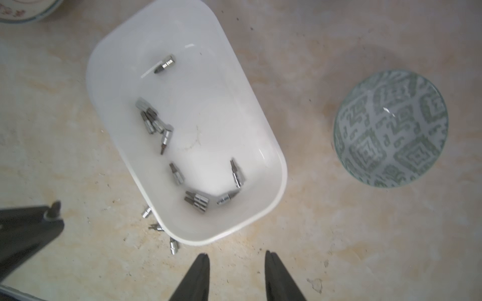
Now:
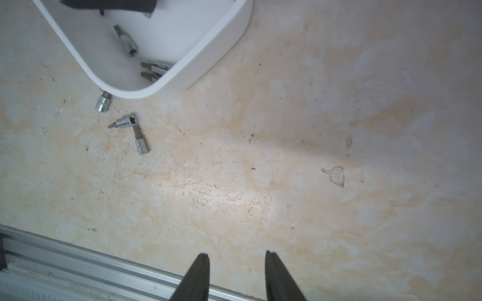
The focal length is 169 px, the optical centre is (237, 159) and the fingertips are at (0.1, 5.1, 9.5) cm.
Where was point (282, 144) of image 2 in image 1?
[281, 257]
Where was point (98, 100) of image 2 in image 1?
[145, 209]
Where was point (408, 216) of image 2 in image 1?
out of view
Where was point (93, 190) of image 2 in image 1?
[121, 272]
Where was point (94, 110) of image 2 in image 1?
[138, 213]
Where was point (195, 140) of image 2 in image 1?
[217, 247]
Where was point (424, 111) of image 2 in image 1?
[373, 252]
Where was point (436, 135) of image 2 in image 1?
[380, 267]
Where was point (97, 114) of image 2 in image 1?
[140, 216]
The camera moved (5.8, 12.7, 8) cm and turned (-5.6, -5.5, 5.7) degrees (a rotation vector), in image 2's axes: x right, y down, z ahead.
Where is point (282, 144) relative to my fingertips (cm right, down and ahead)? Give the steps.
Match in image 1: (281, 257)
Lens distortion: small, but non-square pixels can throw off triangulation
Depth ≈ 19.1 cm
Right of the camera = (x - centre x) × depth / focal length = (282 - 237) × 19.1 / 169 = 5.1 cm
Down from the camera = (y - centre y) × depth / focal length = (144 - 159) × 19.1 / 169 = -1.7 cm
From the fingertips = (right, down, depth) - fingertips = (5.1, -1.7, 19.1) - (0.1, 5.1, 9.5) = (5.0, -6.8, 9.6) cm
Is that point where the fingertips would close? no
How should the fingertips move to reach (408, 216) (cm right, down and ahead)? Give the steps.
Match in image 1: out of view, so can't triangulate
Depth ≈ 18.5 cm
Right of the camera ≈ 18.8 cm
Down from the camera ≈ 5.9 cm
From the fingertips = (right, down, depth) - fingertips = (18.8, 5.9, 18.5) - (0.1, 5.1, 9.5) = (18.7, 0.8, 9.0) cm
Is that point where the fingertips would close? no
